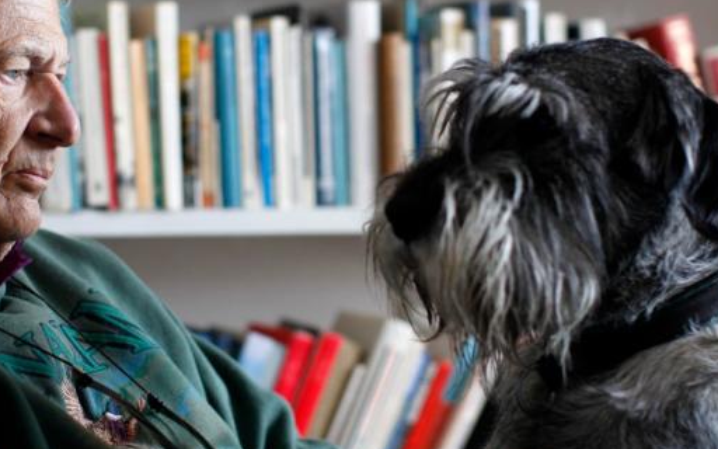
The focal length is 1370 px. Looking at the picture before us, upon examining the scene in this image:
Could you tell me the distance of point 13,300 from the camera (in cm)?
145

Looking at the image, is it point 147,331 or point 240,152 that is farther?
point 240,152

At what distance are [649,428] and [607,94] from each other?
29 cm

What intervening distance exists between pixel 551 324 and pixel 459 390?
108cm

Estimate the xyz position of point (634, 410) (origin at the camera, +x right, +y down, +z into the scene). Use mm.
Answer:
(228, 154, 1143)

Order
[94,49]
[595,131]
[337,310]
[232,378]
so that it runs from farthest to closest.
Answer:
[337,310]
[94,49]
[232,378]
[595,131]

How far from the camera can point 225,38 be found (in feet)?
7.23

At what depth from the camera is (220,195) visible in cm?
222

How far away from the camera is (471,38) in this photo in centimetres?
233

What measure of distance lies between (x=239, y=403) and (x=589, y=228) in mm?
673

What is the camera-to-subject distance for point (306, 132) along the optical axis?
2263 mm

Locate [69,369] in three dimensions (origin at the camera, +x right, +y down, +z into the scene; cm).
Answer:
(-30, 15, 139)

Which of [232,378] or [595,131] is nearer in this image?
[595,131]

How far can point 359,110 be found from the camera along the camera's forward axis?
2282 millimetres

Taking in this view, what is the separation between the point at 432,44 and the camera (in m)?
2.31

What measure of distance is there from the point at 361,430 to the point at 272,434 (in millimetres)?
605

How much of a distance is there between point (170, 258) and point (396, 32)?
1.93ft

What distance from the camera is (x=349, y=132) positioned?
7.50ft

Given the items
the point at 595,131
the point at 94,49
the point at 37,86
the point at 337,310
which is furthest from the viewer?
the point at 337,310

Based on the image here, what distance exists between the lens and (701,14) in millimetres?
2840

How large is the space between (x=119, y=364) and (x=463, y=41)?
3.44 ft

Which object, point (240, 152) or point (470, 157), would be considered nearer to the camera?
point (470, 157)

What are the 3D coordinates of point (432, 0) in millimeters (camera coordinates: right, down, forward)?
(142, -432, 2649)
